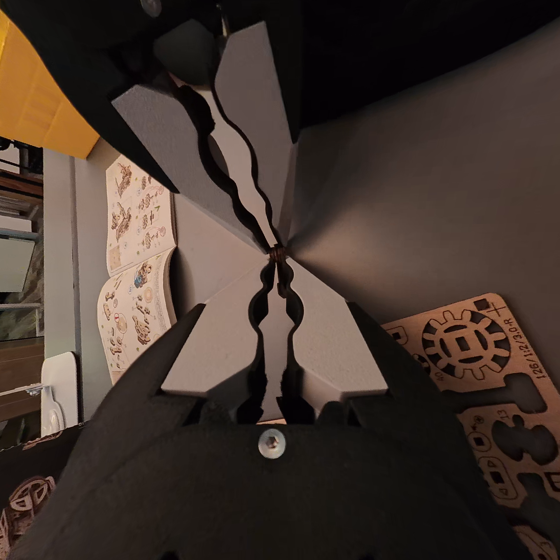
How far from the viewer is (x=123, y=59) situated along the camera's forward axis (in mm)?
88

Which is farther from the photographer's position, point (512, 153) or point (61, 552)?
point (512, 153)

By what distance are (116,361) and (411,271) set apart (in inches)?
12.10

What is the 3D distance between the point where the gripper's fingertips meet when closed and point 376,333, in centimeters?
8.6

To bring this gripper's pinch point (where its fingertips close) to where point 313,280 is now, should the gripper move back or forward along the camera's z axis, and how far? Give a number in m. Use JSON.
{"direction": "back", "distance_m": 0.043}

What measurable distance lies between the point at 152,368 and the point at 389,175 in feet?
0.460

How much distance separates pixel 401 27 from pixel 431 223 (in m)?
0.092

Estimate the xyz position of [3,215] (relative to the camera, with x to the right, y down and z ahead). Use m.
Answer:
(-3.724, -0.872, 3.170)

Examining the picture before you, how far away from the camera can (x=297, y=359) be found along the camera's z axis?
2.85 inches

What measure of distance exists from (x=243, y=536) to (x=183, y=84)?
16.2 centimetres

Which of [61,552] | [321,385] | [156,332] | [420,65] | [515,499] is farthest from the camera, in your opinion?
[156,332]

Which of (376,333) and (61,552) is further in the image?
(376,333)

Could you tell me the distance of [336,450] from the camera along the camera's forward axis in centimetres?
4.9

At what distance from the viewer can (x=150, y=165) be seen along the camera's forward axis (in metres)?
0.107

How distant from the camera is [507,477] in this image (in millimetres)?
94

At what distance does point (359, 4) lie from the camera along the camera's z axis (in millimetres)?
121

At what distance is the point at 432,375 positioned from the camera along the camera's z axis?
0.110 meters

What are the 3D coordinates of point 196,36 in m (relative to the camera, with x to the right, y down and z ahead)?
(-0.034, -0.098, 0.095)

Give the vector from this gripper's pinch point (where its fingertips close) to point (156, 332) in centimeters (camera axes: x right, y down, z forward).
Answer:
(-11.5, 6.3, 6.7)

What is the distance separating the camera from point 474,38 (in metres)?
0.102

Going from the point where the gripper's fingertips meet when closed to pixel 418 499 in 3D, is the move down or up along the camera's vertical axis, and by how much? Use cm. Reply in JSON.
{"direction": "down", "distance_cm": 5.4}

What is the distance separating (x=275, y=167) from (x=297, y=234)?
51mm

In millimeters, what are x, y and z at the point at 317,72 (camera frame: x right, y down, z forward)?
(21, -117, 132)

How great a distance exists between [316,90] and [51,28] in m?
0.115

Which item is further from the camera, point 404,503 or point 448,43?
point 448,43

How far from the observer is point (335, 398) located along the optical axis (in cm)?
6.4

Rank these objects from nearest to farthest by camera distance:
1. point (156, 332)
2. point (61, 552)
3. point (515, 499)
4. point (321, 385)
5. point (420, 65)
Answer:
point (61, 552) → point (321, 385) → point (515, 499) → point (420, 65) → point (156, 332)
